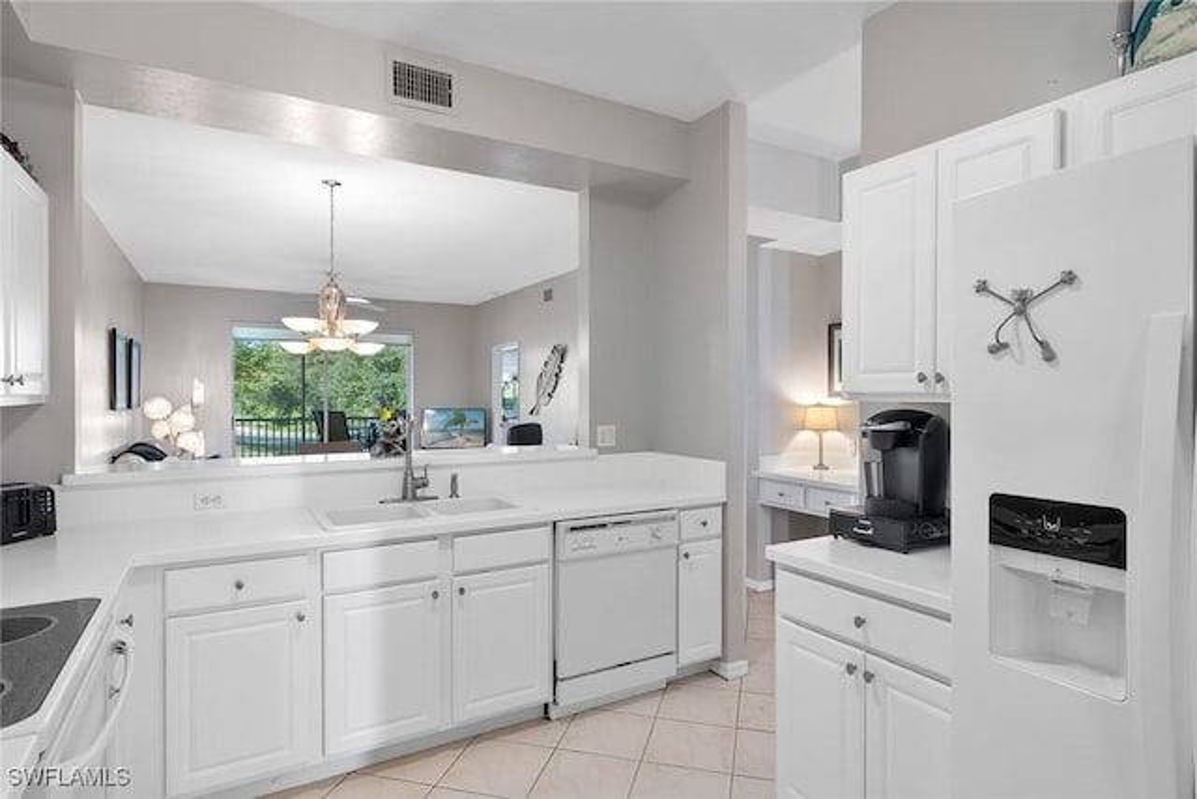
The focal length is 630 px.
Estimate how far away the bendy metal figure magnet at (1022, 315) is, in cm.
127.4
